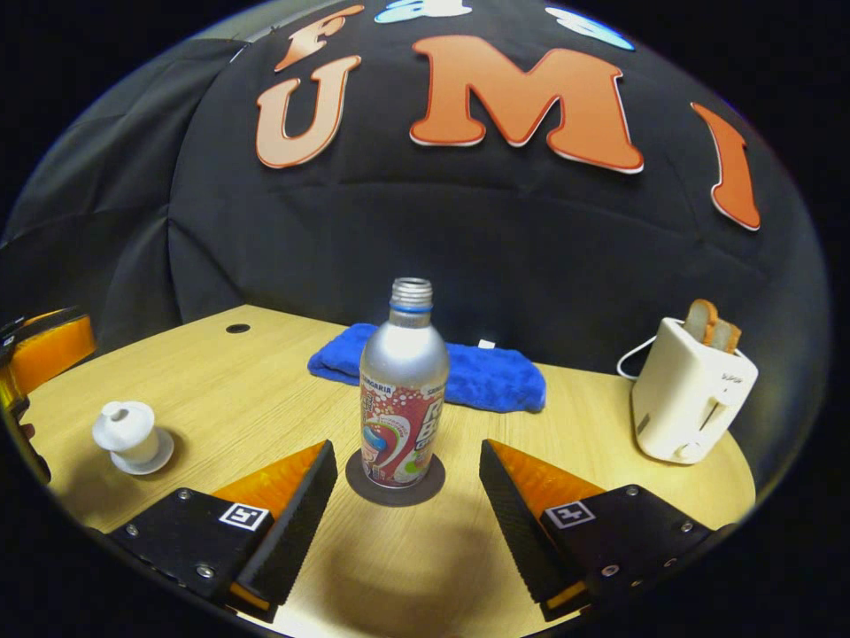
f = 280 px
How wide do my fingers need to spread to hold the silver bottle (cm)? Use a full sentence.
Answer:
Measured across, the silver bottle comes to 5.0 centimetres.
